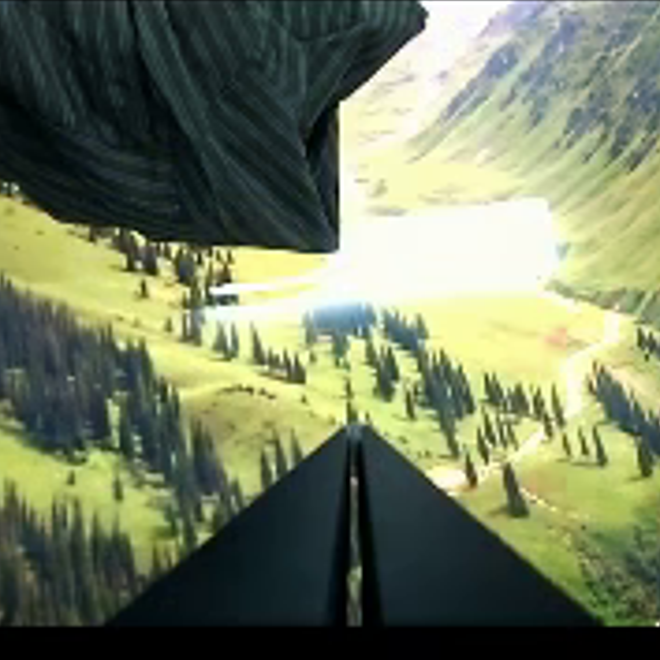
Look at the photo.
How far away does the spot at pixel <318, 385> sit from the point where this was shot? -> 50.5 centimeters
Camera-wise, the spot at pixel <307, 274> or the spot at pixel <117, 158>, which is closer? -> the spot at pixel <117, 158>
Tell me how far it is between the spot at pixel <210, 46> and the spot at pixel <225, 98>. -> 2.6 centimeters
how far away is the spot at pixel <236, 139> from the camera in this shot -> 45.4 centimeters
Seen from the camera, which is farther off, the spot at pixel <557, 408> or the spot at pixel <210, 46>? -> the spot at pixel <557, 408>
